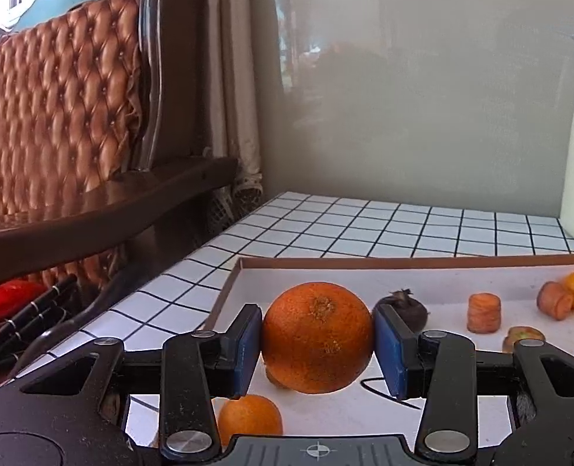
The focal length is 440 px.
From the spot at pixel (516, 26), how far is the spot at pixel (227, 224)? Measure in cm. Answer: 56.7cm
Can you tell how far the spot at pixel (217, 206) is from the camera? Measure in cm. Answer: 73.2cm
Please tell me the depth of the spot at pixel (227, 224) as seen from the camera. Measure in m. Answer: 0.763m
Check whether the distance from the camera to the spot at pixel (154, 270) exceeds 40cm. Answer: Yes
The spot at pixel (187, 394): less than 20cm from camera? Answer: Yes
